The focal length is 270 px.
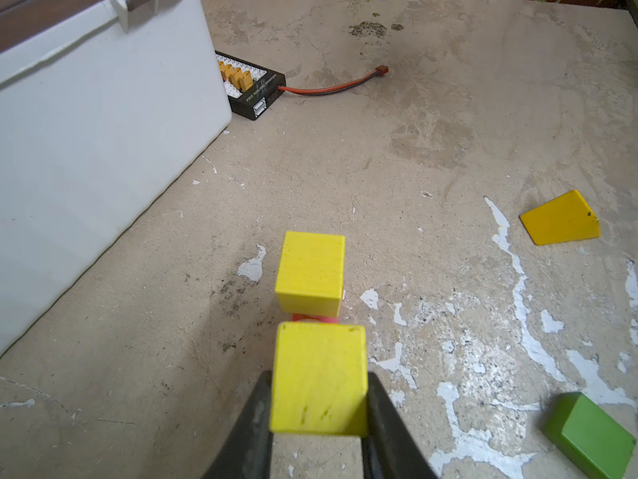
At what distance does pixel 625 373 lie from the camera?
0.179m

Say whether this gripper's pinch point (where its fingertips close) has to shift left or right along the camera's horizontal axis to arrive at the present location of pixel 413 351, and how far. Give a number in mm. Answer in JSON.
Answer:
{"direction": "right", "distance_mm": 67}

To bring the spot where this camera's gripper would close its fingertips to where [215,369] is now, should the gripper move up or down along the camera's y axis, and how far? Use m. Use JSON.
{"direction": "down", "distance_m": 0.034}

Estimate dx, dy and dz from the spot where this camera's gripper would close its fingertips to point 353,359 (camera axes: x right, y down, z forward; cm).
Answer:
(1.2, -1.4, -0.8)

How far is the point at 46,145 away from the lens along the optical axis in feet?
0.523

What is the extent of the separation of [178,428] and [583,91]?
0.513 metres

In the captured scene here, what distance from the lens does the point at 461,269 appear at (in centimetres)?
21.7

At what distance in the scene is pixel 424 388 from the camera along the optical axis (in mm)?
178

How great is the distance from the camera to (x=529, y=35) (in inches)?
15.10

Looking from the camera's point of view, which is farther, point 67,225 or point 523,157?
point 523,157

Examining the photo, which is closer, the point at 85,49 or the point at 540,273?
the point at 85,49

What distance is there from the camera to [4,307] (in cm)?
17.6

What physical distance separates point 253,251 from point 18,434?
18.2 cm

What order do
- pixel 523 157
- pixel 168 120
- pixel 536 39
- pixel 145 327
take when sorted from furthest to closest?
1. pixel 536 39
2. pixel 523 157
3. pixel 168 120
4. pixel 145 327

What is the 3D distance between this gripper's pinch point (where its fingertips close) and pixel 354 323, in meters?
0.108

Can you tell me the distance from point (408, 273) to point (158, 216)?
22.8cm

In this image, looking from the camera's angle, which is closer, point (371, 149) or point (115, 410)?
point (115, 410)

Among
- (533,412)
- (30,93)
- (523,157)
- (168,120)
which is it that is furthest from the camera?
(523,157)

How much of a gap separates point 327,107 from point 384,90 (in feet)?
0.252

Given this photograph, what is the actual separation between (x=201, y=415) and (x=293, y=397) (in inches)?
5.14

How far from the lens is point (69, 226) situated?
19.1 cm

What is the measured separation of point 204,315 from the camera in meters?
0.204

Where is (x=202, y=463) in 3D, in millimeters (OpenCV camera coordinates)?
(-70, 126, 162)

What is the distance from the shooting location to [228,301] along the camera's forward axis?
0.209 metres

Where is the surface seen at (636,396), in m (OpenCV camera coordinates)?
(0.202, 0.094, 0.173)

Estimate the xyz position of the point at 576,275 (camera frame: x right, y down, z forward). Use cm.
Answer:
(20.2, 2.6, 21.2)

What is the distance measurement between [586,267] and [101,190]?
0.380 metres
